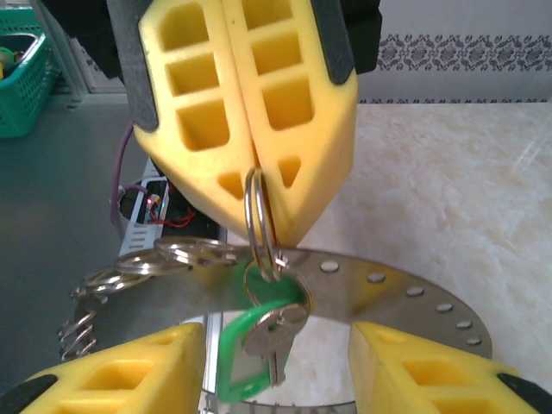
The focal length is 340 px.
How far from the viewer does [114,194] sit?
0.453m

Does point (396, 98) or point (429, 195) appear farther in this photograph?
point (396, 98)

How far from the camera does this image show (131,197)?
473 millimetres

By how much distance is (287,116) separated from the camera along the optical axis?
78mm

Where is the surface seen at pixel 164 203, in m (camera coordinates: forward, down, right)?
(0.464, -0.009, -0.153)

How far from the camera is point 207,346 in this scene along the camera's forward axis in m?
0.339

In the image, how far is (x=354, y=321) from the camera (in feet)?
0.304

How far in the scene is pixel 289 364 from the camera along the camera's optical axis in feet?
1.079

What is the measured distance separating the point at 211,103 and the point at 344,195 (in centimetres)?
43.0

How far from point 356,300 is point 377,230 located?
0.375 m

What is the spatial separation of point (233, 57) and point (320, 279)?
0.177 ft

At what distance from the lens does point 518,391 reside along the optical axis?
0.191 ft

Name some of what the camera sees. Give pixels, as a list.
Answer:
- keyring (274, 329)

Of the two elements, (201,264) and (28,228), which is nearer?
(201,264)

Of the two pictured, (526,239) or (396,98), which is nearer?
(526,239)

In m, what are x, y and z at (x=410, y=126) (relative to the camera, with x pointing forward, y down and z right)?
(0.612, -0.153, 0.244)

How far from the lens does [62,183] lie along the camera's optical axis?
486 millimetres

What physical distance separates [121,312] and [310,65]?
8.0 centimetres
